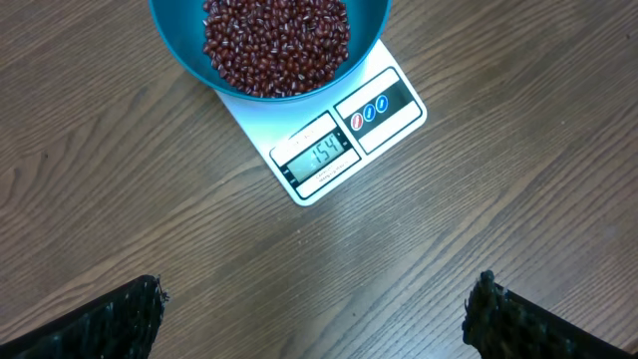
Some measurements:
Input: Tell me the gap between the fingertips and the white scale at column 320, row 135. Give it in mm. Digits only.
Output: 218
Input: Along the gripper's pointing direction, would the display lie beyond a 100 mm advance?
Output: yes
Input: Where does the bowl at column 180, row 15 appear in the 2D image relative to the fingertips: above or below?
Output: above
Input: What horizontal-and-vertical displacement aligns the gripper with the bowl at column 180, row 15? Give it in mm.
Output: left 109; up 78
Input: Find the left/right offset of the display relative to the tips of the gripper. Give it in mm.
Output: left 8
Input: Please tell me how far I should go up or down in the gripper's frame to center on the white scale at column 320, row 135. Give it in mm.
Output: down 22
